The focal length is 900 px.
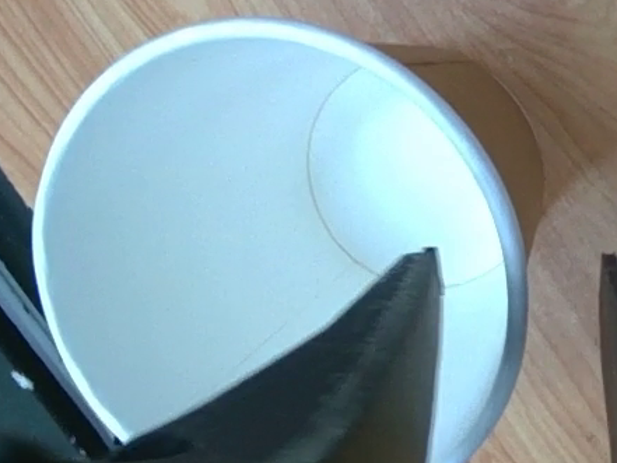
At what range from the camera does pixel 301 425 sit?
84 millimetres

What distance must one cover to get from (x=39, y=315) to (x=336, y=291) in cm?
11.6

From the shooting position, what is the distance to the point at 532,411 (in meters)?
0.243

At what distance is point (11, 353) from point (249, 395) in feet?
0.764

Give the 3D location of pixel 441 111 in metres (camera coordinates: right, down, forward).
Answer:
(0.020, -0.018, 0.135)

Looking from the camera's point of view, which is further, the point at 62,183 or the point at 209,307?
the point at 209,307

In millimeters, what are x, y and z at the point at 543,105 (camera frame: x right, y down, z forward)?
(58, -31, 218)

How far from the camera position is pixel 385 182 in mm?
239

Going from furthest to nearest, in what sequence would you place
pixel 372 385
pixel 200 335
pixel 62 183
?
pixel 200 335 > pixel 62 183 > pixel 372 385

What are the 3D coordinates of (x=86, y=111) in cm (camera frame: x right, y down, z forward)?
(-3.5, -2.0, 15.8)

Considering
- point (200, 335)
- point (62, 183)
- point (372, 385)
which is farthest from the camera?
point (200, 335)

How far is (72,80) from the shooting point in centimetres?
27.4

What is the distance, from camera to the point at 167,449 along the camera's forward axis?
7.9 centimetres

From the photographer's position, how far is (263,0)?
0.242m

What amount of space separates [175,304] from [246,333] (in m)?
0.019

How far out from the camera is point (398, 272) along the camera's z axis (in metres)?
0.140

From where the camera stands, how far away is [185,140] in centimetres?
18.3

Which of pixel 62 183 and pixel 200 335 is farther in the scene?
pixel 200 335

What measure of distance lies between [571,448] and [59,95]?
0.573 ft

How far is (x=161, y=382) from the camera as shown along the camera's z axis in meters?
0.182

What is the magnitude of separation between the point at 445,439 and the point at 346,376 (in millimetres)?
63

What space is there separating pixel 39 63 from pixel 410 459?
19.3cm
